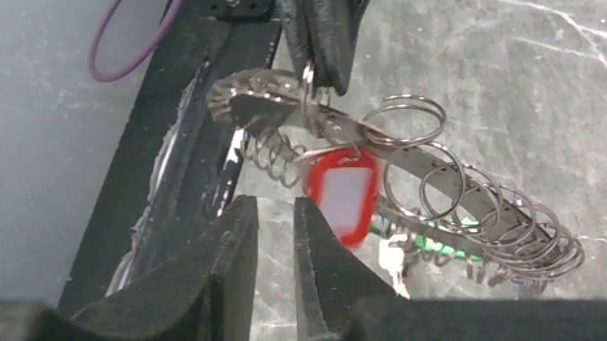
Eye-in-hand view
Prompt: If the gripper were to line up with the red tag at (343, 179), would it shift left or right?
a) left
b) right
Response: b)

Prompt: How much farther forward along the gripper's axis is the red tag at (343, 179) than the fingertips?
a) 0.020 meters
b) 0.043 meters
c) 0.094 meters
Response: a)

